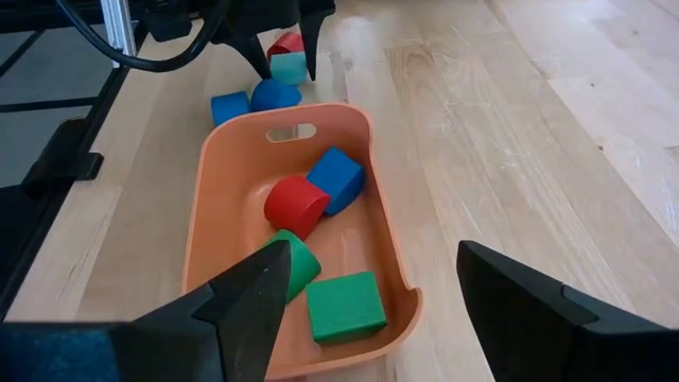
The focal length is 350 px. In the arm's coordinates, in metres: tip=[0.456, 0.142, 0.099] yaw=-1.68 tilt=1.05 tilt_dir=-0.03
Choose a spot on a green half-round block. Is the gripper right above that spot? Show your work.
Green half-round block: at (305, 266)
Spot straight below the gripper: (384, 332)
Offset right in the picture ≈ -0.043 m
Offset up in the picture ≈ 0.037 m
Picture right, in the arm's axes = (cos(yaw), sin(yaw)) = (cos(-1.68), sin(-1.68)) = (-0.109, -0.994)
Picture up, in the arm's axes = (-sin(yaw), cos(yaw)) = (0.994, -0.109)
Move = offset right × picture right + offset up × picture up = -0.043 × (-0.109, -0.994) + 0.037 × (0.994, -0.109) = (0.041, 0.039) m
Goal = tip + move = (0.456, 0.142) + (0.041, 0.039) = (0.497, 0.181) m
Distance to move = √(0.041² + 0.039²) = 0.057 m
Lined up (within 0.02 m)? 0.057 ≥ 0.02, so no
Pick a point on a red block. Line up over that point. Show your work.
Red block: at (298, 201)
Spot straight below the gripper: (384, 332)
Offset right in the picture ≈ -0.046 m
Offset up in the picture ≈ 0.074 m
Picture right, in the arm's axes = (cos(yaw), sin(yaw)) = (cos(-1.68), sin(-1.68)) = (-0.109, -0.994)
Picture up, in the arm's axes = (-sin(yaw), cos(yaw)) = (0.994, -0.109)
Move = offset right × picture right + offset up × picture up = -0.046 × (-0.109, -0.994) + 0.074 × (0.994, -0.109) = (0.079, 0.038) m
Goal = tip + move = (0.456, 0.142) + (0.079, 0.038) = (0.535, 0.180) m
Distance to move = √(0.079² + 0.038²) = 0.088 m
Lined up already (within 0.02 m)? 0.088 ≥ 0.02, so no
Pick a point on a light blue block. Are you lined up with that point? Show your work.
Light blue block: at (289, 64)
Spot straight below the gripper: (384, 332)
Offset right in the picture ≈ -0.073 m
Offset up in the picture ≈ 0.245 m
Picture right, in the arm's axes = (cos(yaw), sin(yaw)) = (cos(-1.68), sin(-1.68)) = (-0.109, -0.994)
Picture up, in the arm's axes = (-sin(yaw), cos(yaw)) = (0.994, -0.109)
Move = offset right × picture right + offset up × picture up = -0.073 × (-0.109, -0.994) + 0.245 × (0.994, -0.109) = (0.251, 0.046) m
Goal = tip + move = (0.456, 0.142) + (0.251, 0.046) = (0.707, 0.188) m
Distance to move = √(0.251² + 0.046²) = 0.255 m
Lined up (within 0.02 m)? 0.255 ≥ 0.02, so no
